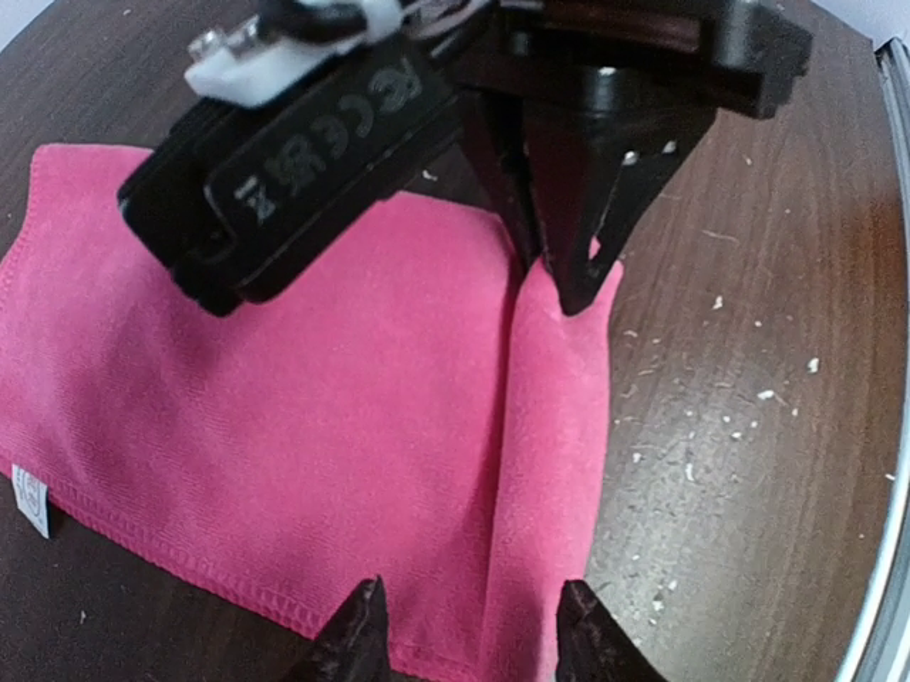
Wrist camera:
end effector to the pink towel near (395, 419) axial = 6 centimeters
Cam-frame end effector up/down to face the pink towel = up
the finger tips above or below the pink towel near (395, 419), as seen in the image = below
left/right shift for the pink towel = left by 2 centimeters
